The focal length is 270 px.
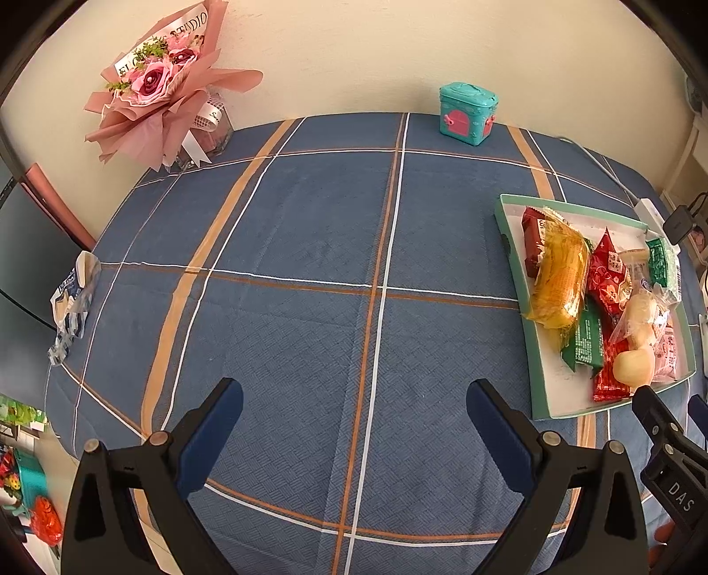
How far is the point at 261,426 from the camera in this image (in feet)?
0.654

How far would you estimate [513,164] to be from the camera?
302 mm

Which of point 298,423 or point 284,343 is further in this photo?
point 284,343

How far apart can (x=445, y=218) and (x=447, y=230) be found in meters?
0.018

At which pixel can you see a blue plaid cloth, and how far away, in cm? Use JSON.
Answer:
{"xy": [288, 248], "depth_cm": 28.2}

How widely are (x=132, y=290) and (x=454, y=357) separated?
1.356ft

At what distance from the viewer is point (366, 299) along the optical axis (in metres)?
0.243

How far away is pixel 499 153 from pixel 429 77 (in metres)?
0.186

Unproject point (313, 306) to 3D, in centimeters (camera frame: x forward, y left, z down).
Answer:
(24.6, 3.6, 0.3)

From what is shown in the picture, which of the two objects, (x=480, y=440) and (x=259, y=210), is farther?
(x=259, y=210)

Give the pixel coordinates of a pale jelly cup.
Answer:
[633, 367]

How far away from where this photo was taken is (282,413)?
0.203 m

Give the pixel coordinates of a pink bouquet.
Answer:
[168, 89]

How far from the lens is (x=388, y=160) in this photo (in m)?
0.328

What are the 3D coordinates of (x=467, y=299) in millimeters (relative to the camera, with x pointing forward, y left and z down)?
(228, -102, -4)

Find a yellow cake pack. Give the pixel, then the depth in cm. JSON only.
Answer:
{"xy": [560, 277], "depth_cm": 16.4}

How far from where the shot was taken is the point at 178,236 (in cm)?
32.8

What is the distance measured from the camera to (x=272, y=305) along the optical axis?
253mm

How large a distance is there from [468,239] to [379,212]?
0.334 feet

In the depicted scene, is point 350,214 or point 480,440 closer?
point 480,440

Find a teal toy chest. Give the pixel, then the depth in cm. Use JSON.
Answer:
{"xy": [468, 113], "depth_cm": 29.2}

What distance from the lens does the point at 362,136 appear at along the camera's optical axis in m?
0.371
